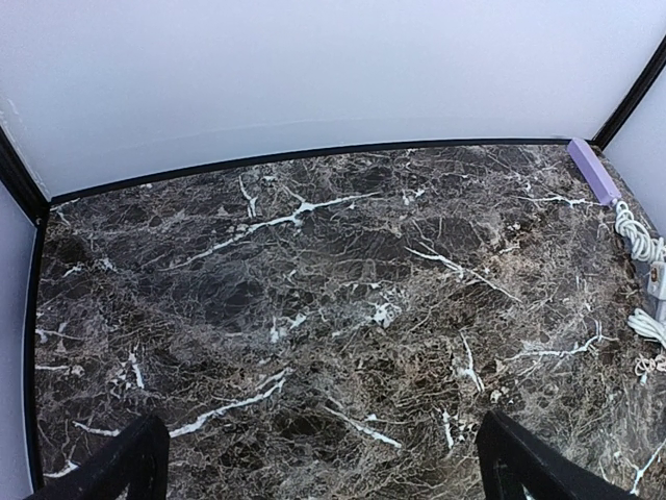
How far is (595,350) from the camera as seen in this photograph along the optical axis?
0.382 metres

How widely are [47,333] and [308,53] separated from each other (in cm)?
44.6

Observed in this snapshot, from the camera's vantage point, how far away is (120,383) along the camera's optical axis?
30.2 cm

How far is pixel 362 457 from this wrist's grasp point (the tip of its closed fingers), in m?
0.251

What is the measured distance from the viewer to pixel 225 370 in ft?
1.076

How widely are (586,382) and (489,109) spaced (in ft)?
1.502

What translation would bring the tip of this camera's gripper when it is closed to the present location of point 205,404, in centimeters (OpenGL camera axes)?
(-11.5, -9.2, -21.4)

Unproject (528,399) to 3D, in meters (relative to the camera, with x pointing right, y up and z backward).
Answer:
(0.235, -0.170, -0.341)

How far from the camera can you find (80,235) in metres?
0.381

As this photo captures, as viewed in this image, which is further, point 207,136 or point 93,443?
point 207,136

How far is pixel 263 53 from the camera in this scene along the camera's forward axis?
1.202 feet

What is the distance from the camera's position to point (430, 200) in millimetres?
476

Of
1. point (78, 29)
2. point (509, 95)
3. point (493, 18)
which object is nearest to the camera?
point (78, 29)

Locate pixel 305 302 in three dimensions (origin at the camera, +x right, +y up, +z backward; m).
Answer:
(-0.020, -0.054, -0.376)

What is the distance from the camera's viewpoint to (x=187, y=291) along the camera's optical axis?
0.365m

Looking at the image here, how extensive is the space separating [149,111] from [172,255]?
0.593ft

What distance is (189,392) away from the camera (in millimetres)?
311

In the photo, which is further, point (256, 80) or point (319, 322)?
point (256, 80)

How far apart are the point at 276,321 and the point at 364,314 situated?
0.094 meters

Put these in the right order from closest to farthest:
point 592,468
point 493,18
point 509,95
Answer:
point 592,468, point 493,18, point 509,95

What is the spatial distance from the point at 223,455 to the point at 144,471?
0.790 feet

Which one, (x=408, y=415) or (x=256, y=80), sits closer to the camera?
(x=408, y=415)

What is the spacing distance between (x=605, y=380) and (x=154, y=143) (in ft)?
2.259

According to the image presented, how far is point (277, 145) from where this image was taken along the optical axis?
1.627ft

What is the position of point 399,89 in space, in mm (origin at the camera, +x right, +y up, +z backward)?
(106, 230, -464)

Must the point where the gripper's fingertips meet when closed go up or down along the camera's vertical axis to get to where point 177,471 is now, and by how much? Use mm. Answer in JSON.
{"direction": "down", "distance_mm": 149}

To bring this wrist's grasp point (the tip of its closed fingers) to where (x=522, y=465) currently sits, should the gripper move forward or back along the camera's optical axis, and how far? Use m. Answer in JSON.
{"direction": "back", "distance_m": 0.031}
